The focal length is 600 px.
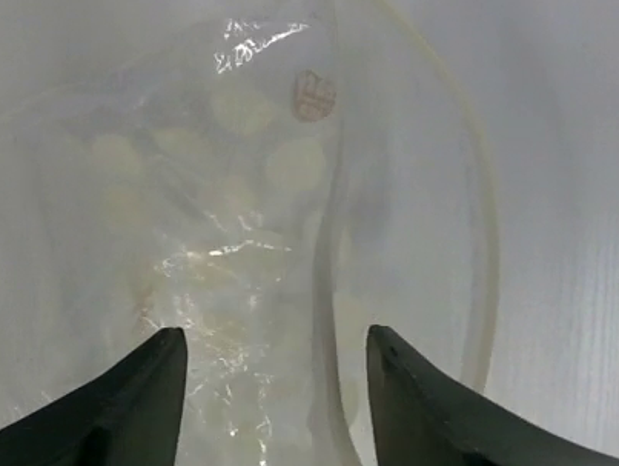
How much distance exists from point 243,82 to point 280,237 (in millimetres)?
87

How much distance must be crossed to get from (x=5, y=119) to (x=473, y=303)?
0.951 ft

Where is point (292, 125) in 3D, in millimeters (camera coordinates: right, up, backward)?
(-10, 57, -327)

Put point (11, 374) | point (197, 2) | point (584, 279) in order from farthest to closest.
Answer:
point (11, 374)
point (197, 2)
point (584, 279)

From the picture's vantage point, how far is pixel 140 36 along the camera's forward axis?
13.30 inches

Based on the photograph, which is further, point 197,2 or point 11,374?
point 11,374

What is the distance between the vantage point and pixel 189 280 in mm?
337

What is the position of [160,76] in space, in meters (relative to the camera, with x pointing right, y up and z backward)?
(-0.084, 0.088, -0.337)

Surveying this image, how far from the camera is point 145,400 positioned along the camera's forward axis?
10.0 cm

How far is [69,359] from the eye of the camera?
1.147 feet

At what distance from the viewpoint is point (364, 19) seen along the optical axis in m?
0.320

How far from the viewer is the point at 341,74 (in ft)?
1.057

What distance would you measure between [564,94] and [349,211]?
0.394ft

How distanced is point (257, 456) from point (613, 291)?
8.19 inches

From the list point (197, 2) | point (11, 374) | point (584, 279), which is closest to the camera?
point (584, 279)

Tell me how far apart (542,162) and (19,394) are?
1.080 feet

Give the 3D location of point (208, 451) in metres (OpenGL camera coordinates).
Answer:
(-0.059, -0.127, -0.339)

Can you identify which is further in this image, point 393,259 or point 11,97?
point 11,97

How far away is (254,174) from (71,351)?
0.154 metres

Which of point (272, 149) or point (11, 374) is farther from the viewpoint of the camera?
point (11, 374)

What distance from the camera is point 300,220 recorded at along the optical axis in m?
0.327

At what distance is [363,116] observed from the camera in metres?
0.321

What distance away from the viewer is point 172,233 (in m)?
0.338
